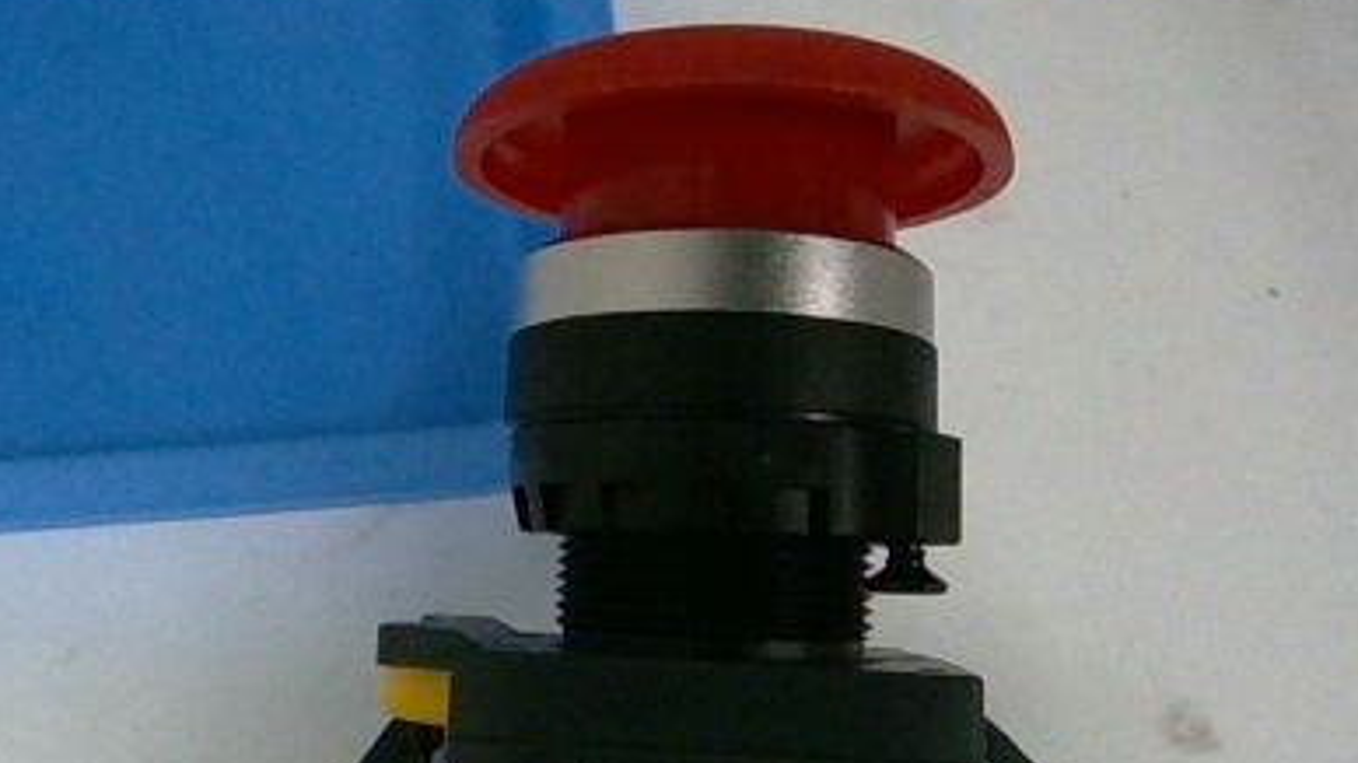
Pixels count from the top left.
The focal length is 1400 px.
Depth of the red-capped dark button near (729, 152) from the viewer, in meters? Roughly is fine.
0.08 m
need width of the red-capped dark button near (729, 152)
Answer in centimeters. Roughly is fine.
1 cm
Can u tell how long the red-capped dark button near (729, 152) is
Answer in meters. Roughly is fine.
0.03 m
